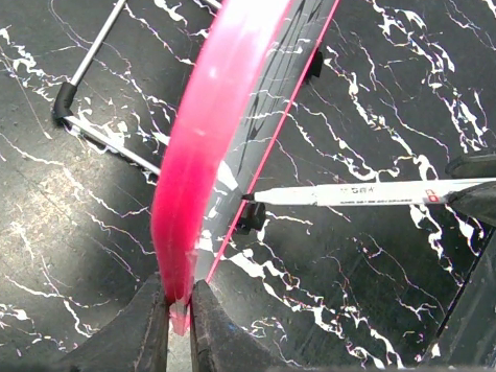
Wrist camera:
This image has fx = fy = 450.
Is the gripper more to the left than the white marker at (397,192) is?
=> yes
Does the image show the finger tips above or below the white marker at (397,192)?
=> below
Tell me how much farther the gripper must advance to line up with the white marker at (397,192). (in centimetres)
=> 6.0 centimetres
